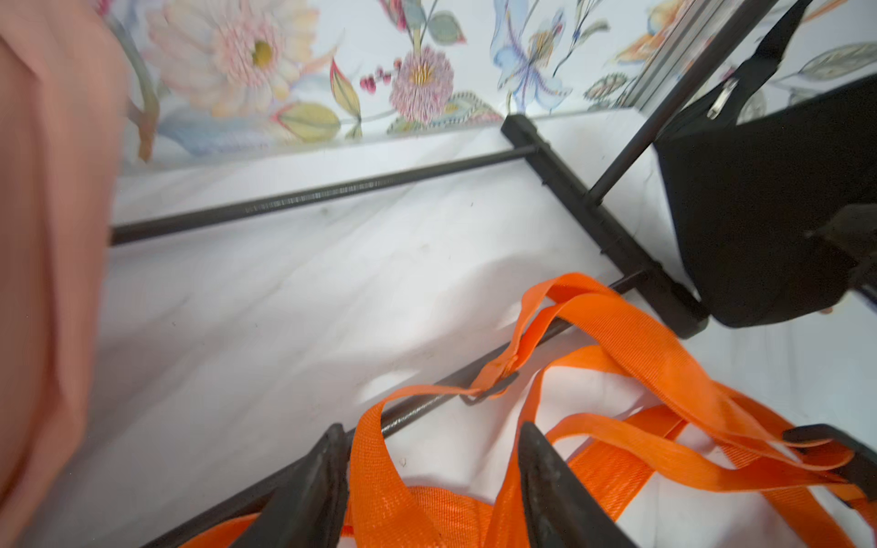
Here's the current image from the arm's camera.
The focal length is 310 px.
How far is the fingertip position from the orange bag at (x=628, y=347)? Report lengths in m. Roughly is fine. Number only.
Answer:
0.19
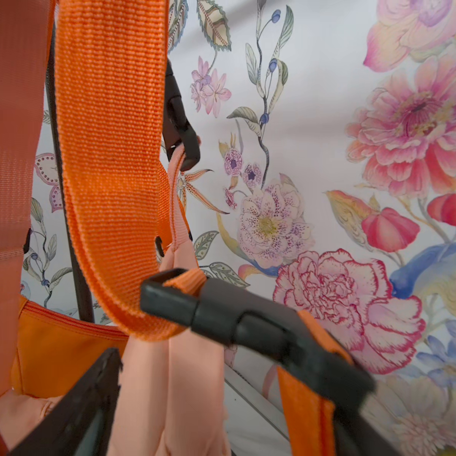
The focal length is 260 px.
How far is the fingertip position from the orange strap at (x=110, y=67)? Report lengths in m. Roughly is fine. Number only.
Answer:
0.10
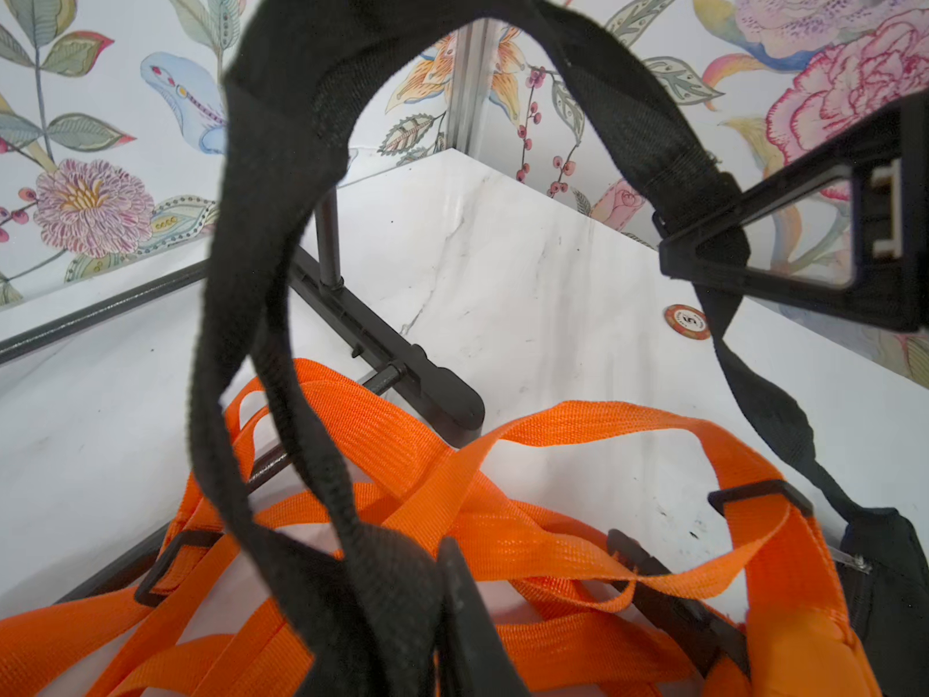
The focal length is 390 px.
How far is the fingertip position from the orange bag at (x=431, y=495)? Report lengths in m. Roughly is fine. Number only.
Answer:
0.09
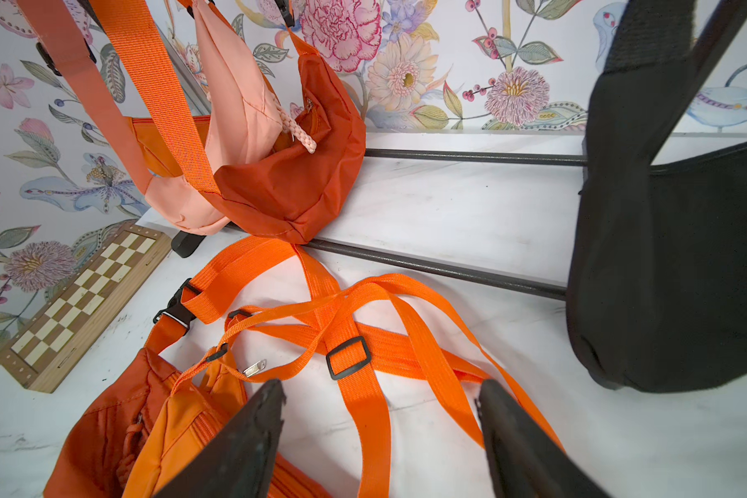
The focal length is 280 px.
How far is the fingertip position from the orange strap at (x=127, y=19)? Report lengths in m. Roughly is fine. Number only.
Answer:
0.31
